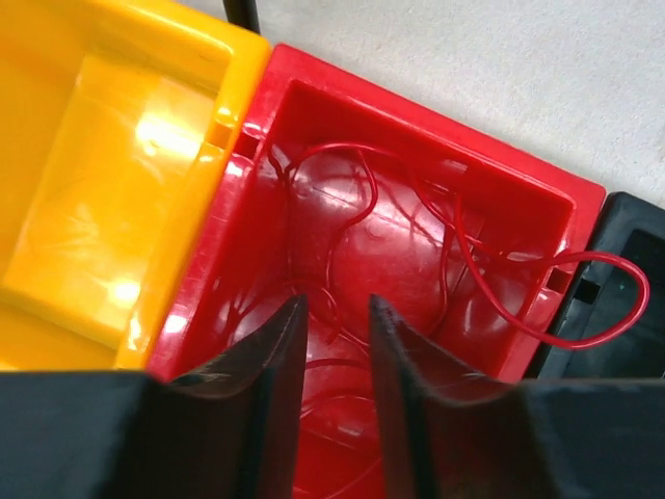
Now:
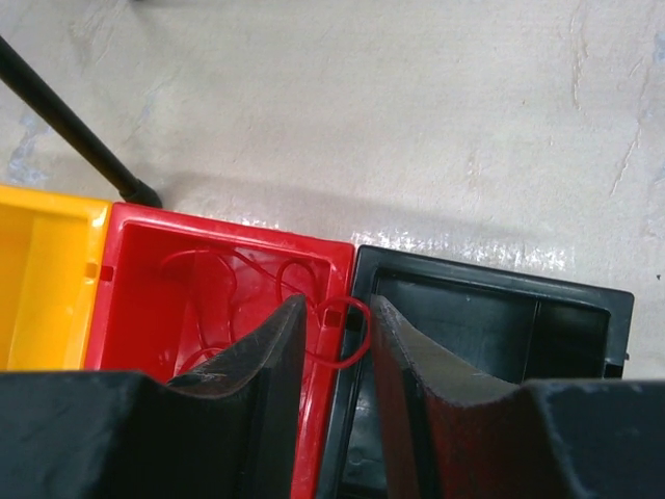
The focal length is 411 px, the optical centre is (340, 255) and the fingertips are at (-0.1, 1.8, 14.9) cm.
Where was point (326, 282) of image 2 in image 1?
[560, 230]
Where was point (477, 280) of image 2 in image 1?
out of view
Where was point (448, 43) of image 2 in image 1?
out of view
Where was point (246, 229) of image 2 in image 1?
[470, 134]
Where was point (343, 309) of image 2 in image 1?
[574, 270]
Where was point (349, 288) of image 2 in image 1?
[588, 245]
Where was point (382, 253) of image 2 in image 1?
[648, 209]
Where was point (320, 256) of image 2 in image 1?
[563, 194]
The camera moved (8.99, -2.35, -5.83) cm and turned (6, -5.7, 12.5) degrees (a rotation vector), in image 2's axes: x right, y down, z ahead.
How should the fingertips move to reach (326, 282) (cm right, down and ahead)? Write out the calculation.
Match in image 1: (560, 230)
Lens distortion: small
Without the rotation = (560, 230) rotated by (-6, 5.7, -12.5) degrees = (607, 218)
Shift in x = 607 - 326 = 281 px
Pixels from centre = 607 - 340 = 267 px
Depth = (focal length · move right - pixels from centre · move ahead) / shift = (411 · 8.99 - 267 · (-5.83)) / 281 = (3694.89 - (-1556.61)) / 281 = 5251.5 / 281 = 18.7 cm
Right of the camera = (x - centre x) · depth / focal length = (326 - 340) · 18.7 / 411 = -0.6 cm
Down from the camera = (y - centre y) · depth / focal length = (282 - 255) · 18.7 / 411 = 1.2 cm
From the fingertips = (right, down, depth) - fingertips = (-0.6, 1.2, 18.7) - (-0.1, 1.8, 14.9) = (-0.5, -0.6, 3.8) cm
Between the fingers? no
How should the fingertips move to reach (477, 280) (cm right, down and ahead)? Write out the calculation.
Match in image 1: out of view, so can't triangulate
Estimated depth ≈ 17.8 cm
Right of the camera = (x - centre x) · depth / focal length = (477 - 340) · 17.8 / 411 = 5.9 cm
Down from the camera = (y - centre y) · depth / focal length = (280 - 255) · 17.8 / 411 = 1.1 cm
From the fingertips = (right, down, depth) - fingertips = (5.9, 1.1, 17.8) - (-0.1, 1.8, 14.9) = (6.0, -0.7, 2.9) cm
Between the fingers? no
